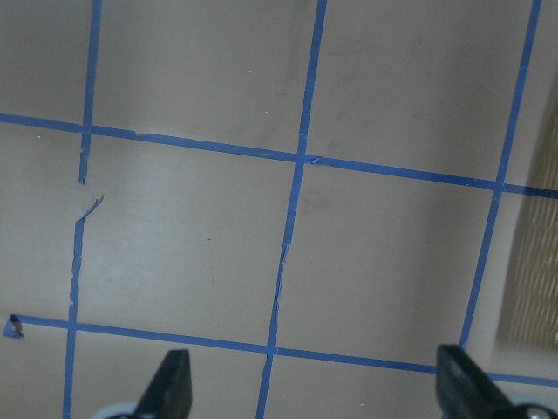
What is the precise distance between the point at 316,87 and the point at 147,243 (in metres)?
0.268

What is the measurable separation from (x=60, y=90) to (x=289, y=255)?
12.62 inches

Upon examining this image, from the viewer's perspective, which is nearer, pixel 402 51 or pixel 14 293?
pixel 402 51

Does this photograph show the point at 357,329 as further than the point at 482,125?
Yes

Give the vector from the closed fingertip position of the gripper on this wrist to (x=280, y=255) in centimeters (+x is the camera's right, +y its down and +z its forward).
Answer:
(-1.2, -0.3, 32.8)

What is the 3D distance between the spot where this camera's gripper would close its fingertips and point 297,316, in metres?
0.348

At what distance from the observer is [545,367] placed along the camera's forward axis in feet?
1.695

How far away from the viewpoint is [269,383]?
1.684 ft

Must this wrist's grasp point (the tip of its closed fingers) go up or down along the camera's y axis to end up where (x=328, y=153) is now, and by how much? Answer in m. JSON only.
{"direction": "up", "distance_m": 0.123}

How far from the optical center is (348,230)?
0.485m

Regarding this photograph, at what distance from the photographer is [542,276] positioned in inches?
19.57

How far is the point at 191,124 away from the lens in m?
0.462

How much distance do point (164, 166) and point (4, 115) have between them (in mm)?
187

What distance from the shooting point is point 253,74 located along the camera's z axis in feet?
1.493

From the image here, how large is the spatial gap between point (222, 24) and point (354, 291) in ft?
1.132

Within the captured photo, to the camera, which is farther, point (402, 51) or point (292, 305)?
point (292, 305)

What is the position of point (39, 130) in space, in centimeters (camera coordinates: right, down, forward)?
(-27.4, -9.0, 46.0)

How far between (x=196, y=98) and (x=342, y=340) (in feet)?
1.115

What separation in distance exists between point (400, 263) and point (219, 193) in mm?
234

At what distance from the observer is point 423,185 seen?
1.567 ft

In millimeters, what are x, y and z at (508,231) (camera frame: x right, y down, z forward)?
(275, 27, 488)

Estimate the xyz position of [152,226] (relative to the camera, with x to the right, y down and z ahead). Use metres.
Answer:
(-0.152, 0.020, 0.480)

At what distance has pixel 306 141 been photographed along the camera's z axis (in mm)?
467

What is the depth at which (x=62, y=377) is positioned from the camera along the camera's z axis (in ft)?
1.664

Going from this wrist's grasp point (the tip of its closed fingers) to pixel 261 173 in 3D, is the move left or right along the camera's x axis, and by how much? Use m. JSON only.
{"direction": "left", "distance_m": 0.035}
